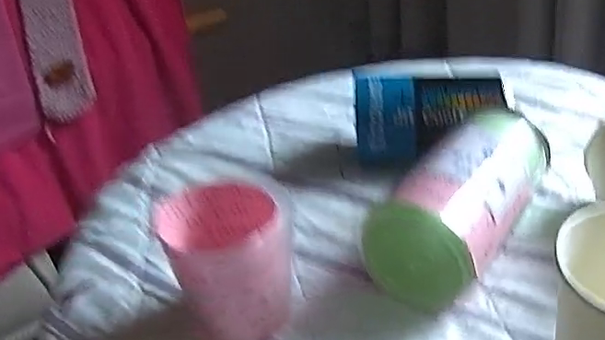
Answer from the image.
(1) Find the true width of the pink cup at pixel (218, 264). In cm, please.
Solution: 5.8 centimetres.
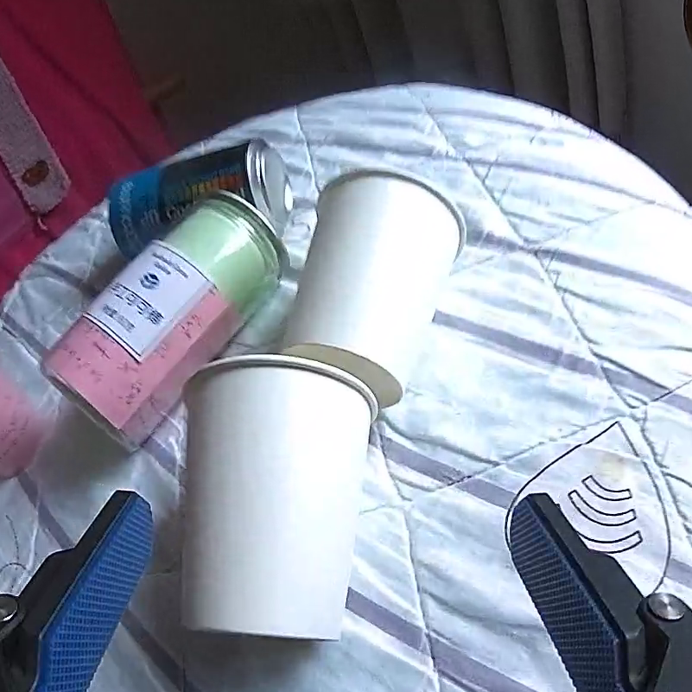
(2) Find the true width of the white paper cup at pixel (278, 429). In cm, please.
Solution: 5.8 centimetres.
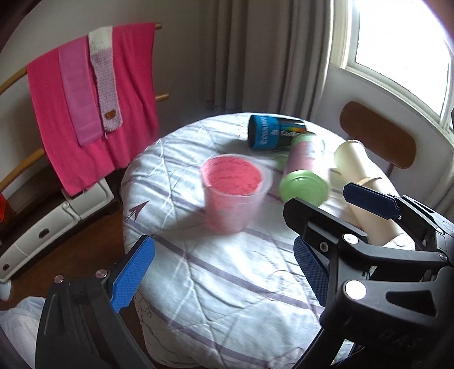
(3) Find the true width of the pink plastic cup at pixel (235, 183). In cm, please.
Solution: 6.1 centimetres.
